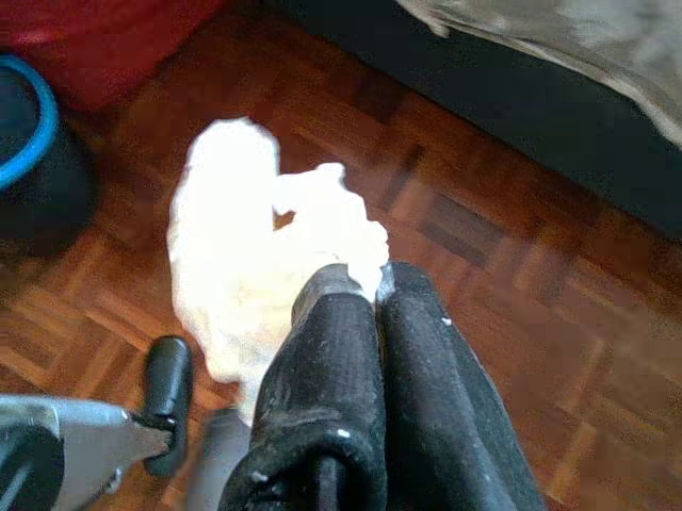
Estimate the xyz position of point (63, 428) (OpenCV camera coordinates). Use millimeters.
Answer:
(-205, 131, 319)

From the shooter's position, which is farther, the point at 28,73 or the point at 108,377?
the point at 108,377

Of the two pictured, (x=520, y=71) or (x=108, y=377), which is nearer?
(x=520, y=71)

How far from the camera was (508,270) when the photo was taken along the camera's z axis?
70.3cm

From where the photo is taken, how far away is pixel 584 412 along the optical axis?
27.27 inches

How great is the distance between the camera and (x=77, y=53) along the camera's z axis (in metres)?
0.535

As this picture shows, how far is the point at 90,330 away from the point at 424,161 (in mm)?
591

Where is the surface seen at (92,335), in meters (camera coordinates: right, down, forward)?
(-0.378, 0.127, 0.656)

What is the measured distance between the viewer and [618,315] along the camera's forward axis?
28.00 inches

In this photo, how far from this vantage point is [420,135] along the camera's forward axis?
0.708 m

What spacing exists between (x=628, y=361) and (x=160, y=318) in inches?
29.93

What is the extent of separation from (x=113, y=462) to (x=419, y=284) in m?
0.447

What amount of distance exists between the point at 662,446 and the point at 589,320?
23.1 cm

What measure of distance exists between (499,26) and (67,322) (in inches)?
28.38

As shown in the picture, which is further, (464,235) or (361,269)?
(464,235)

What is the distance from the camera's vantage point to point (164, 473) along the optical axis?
0.615m

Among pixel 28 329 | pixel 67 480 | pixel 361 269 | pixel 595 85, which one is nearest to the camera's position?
pixel 361 269

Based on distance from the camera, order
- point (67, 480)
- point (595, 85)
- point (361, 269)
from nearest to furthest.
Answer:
point (361, 269), point (67, 480), point (595, 85)

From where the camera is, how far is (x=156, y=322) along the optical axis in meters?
0.663

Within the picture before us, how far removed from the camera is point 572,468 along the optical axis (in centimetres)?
68.5

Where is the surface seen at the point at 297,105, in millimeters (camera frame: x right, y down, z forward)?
(-69, -246, 715)

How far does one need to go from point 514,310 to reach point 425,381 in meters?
0.701

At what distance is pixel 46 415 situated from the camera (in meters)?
0.303
